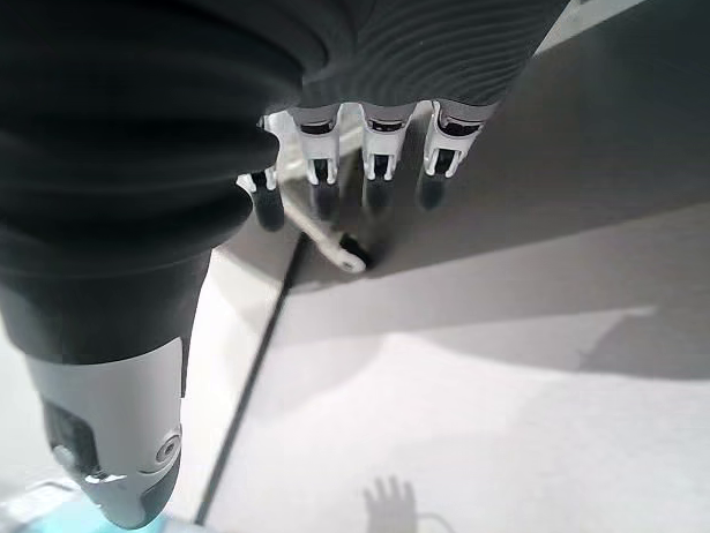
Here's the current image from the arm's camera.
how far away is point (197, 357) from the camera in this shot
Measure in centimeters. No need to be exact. 96
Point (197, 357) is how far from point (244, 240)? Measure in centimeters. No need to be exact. 39
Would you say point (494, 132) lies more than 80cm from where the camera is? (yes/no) Yes
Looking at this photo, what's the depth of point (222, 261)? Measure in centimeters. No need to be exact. 108
